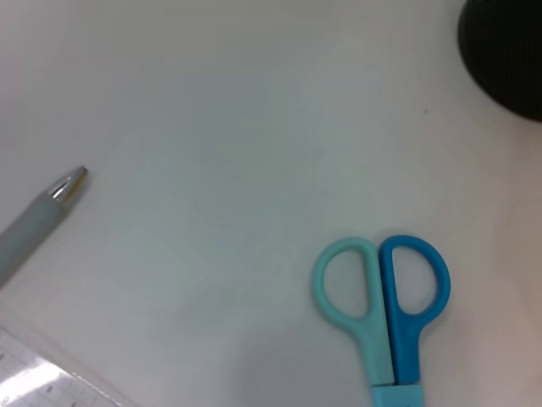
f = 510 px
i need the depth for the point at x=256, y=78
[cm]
22.2 cm
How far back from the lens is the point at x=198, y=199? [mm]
204 mm
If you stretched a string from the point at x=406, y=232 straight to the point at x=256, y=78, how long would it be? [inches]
3.6 in
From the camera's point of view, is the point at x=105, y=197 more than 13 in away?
no
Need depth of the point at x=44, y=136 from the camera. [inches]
8.2 in
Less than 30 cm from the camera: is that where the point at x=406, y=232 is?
yes
